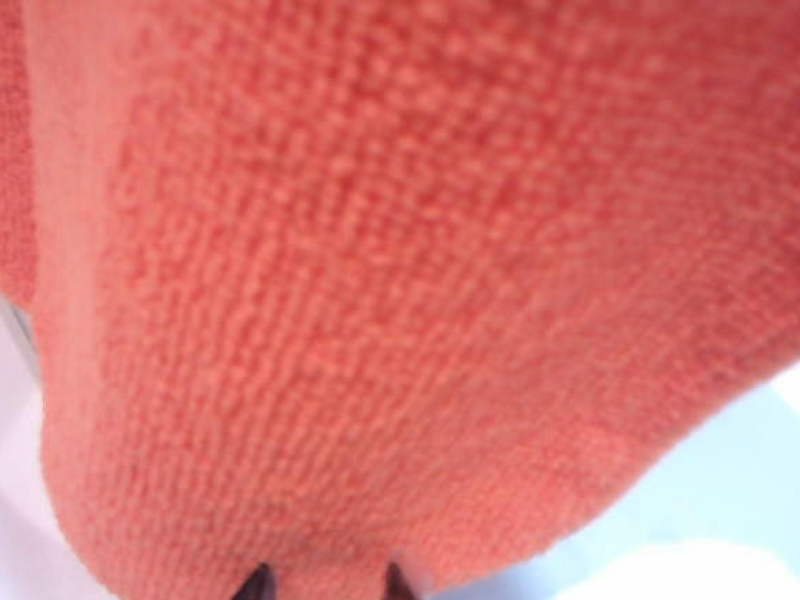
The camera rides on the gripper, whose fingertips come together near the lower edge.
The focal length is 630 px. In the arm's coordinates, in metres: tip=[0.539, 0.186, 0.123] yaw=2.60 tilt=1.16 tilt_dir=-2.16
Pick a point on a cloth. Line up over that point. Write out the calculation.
Cloth: at (379, 277)
Spot straight below the gripper: (333, 575)
Offset right in the image ~ 0.003 m
Offset up in the image ~ 0.013 m
Image right, in the arm's axes = (cos(yaw), sin(yaw)) = (cos(2.60), sin(2.60)) = (-0.857, 0.516)
Image up, in the arm's axes = (-sin(yaw), cos(yaw)) = (-0.516, -0.857)
Move = offset right * image right + offset up * image up = 0.003 * (-0.857, 0.516) + 0.013 * (-0.516, -0.857) = (-0.009, -0.010) m
New position = tip + move = (0.539, 0.186) + (-0.009, -0.010) = (0.530, 0.176) m
Distance to move = sqrt((-0.009)**2 + (-0.010)**2) = 0.013 m
Lined up before the move (within 0.02 m)? 0.013 < 0.02, so yes
